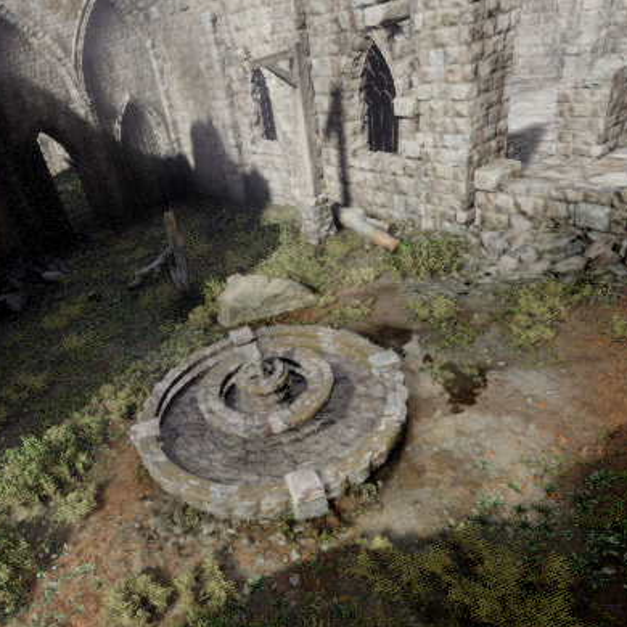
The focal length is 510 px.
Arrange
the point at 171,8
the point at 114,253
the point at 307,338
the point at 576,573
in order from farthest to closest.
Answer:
1. the point at 171,8
2. the point at 114,253
3. the point at 307,338
4. the point at 576,573

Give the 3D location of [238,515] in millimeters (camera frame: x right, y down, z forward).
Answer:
(-946, 2527, 6146)

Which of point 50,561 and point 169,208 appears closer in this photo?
point 50,561

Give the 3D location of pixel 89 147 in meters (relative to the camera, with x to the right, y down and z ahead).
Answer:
(-9.32, -6.81, 20.76)

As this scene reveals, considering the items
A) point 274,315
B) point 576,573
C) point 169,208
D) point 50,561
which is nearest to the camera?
point 576,573

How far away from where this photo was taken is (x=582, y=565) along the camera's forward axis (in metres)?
5.38

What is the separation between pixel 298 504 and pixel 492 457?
2.58 metres

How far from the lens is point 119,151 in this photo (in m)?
21.6

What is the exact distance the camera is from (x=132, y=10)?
20.5 m

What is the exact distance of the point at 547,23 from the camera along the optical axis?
2486 cm

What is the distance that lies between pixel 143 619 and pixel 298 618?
5.61 feet

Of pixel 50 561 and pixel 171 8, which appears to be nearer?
pixel 50 561

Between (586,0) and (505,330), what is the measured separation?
1952cm

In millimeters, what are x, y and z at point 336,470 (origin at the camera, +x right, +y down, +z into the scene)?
(260, 1968, 6359)

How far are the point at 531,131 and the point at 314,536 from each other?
658 inches

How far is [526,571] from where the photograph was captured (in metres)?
5.46

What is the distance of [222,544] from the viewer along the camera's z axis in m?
6.09

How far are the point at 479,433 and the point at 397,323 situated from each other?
3152 millimetres

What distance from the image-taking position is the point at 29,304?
599 inches

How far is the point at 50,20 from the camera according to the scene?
18529 mm

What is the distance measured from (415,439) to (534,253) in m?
5.28

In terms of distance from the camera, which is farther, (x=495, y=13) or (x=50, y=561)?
(x=495, y=13)

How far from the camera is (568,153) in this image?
51.7ft
